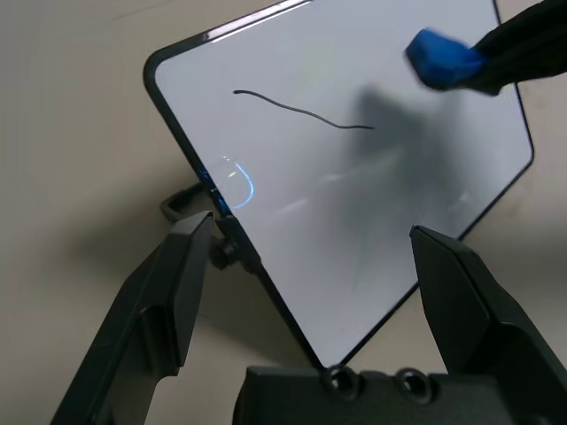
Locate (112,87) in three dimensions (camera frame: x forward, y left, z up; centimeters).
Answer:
(33.1, 16.3, 12.1)

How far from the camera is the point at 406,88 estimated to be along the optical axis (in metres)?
0.240

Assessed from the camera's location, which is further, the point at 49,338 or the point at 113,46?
the point at 113,46

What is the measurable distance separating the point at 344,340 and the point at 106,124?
0.881 ft

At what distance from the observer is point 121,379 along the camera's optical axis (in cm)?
6.6

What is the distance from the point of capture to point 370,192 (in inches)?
9.08

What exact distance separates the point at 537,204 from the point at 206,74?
314mm

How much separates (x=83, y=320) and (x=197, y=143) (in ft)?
0.512

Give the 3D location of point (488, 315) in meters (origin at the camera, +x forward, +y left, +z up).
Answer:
(0.079, -0.047, -0.023)

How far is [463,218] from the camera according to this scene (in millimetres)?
286

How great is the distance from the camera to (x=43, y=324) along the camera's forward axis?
230 mm

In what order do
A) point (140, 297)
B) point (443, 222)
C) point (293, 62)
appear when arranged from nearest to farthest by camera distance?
point (140, 297)
point (293, 62)
point (443, 222)

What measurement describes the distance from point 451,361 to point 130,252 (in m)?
0.229

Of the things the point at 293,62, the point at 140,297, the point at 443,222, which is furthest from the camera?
the point at 443,222

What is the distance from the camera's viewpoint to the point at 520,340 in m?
0.076

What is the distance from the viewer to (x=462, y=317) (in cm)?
8.9

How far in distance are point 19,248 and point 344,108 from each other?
24.7 cm

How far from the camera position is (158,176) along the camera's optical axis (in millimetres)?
292

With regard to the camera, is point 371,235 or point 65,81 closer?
point 371,235

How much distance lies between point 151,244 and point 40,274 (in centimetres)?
7.7

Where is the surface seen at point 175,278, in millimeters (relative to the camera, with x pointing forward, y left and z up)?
(85, 26, -15)

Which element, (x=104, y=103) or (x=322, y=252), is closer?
(x=322, y=252)

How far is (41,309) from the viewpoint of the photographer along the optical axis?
0.234 metres
